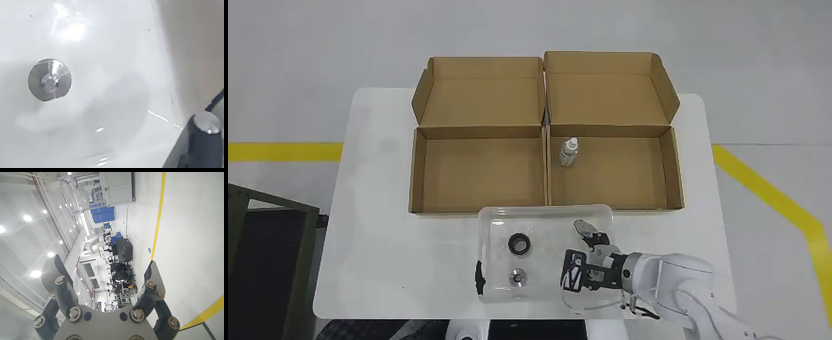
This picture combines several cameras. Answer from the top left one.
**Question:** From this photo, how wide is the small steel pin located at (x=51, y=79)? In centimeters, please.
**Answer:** Maybe 2.5 cm.

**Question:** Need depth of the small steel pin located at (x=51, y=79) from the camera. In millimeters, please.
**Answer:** Roughly 141 mm.

